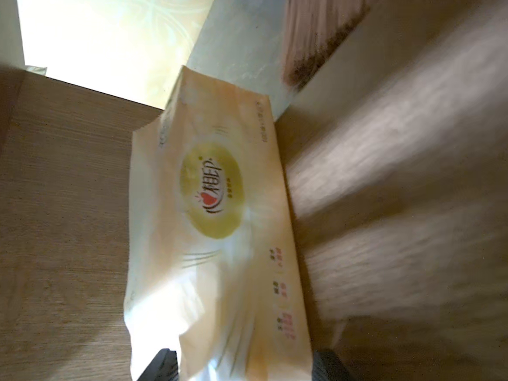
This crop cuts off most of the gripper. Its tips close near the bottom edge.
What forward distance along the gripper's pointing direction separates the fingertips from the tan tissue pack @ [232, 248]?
0.023 metres

